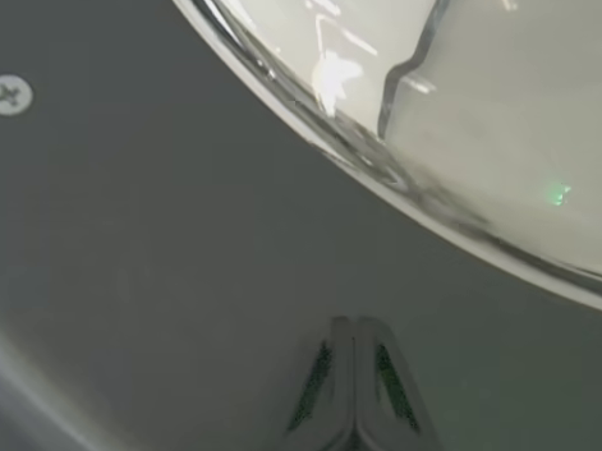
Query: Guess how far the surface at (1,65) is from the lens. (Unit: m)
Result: 0.117 m
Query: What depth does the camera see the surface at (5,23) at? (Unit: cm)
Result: 11.9 cm
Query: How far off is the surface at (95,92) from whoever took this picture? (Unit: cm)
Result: 12.0 cm
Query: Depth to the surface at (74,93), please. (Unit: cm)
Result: 11.8 cm
